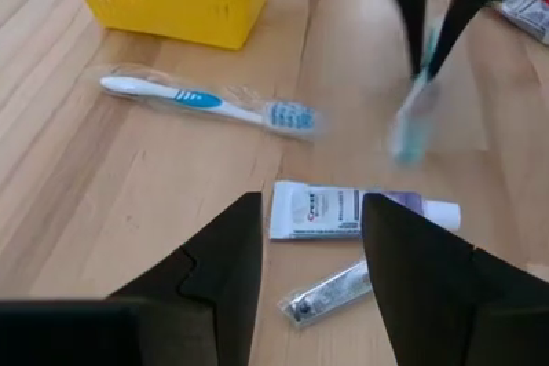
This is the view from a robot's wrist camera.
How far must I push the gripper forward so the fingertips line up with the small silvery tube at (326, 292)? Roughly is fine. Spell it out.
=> eighty-one millimetres
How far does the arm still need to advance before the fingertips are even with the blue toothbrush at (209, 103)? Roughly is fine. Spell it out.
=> one hundred ninety-three millimetres
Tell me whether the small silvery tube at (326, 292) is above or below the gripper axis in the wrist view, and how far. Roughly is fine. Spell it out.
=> down by eighty-eight millimetres
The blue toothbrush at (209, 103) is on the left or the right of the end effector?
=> left
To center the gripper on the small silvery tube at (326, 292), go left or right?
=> right
